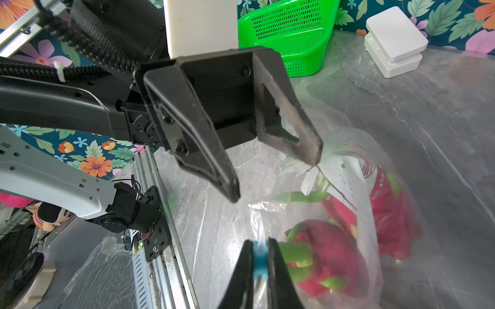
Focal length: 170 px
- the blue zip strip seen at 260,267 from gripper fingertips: 2.2 cm
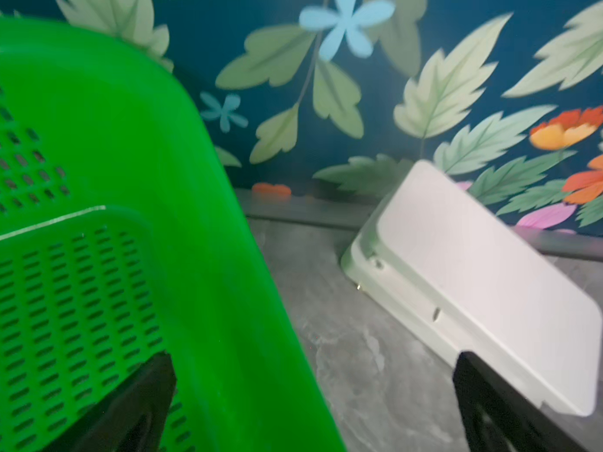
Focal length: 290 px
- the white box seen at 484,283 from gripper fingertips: 11.5 cm
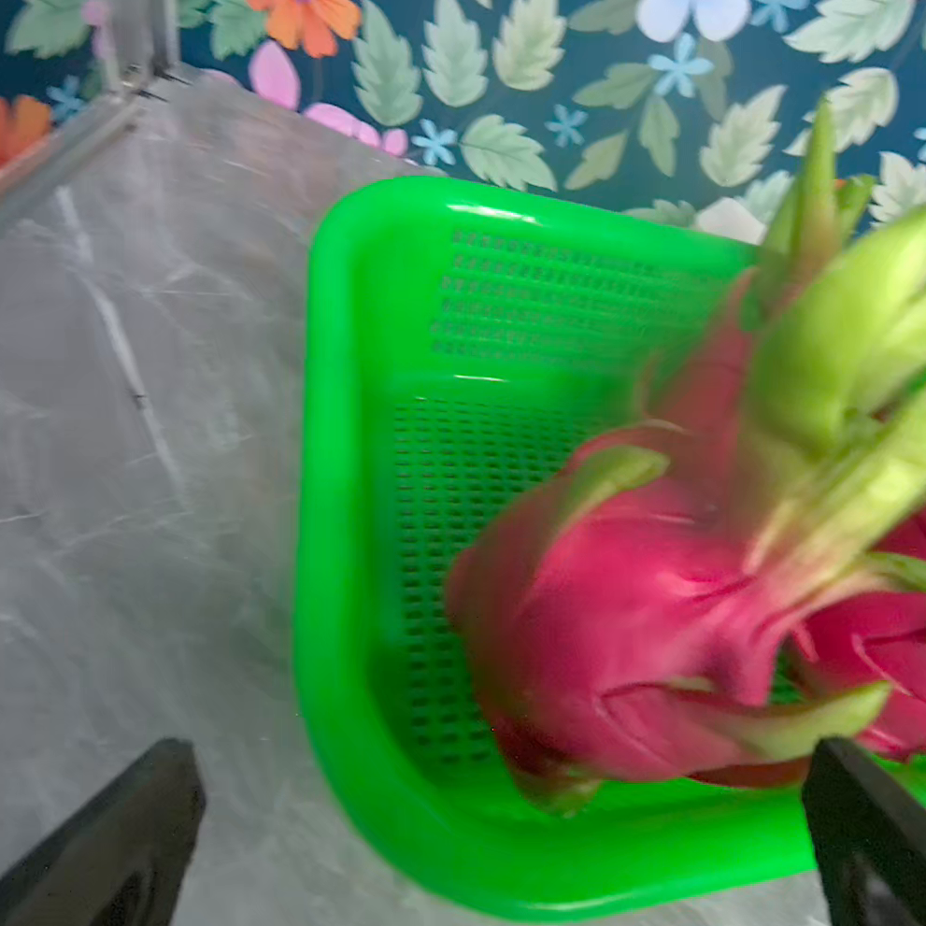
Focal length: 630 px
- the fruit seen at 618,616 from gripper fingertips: 8.5 cm
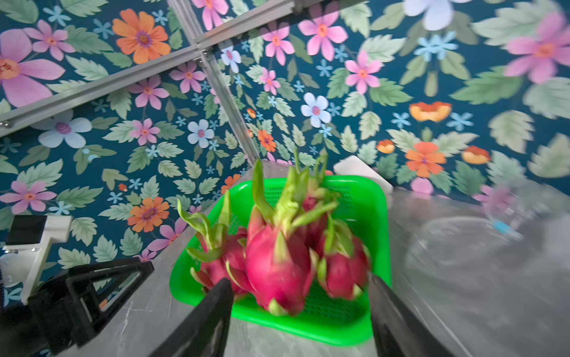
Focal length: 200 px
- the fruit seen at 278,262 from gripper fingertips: 14.4 cm
